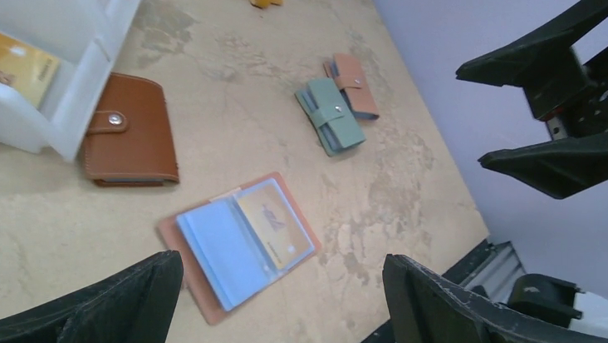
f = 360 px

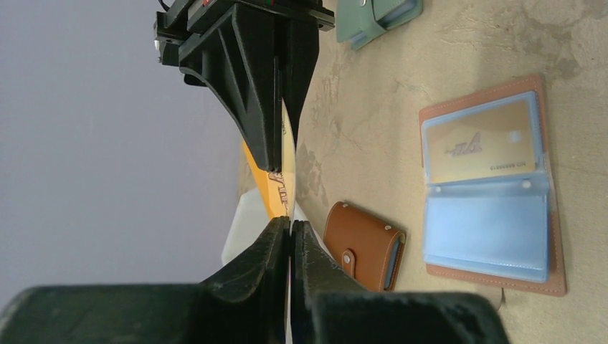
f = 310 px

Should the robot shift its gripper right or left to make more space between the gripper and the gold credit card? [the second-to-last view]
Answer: Right
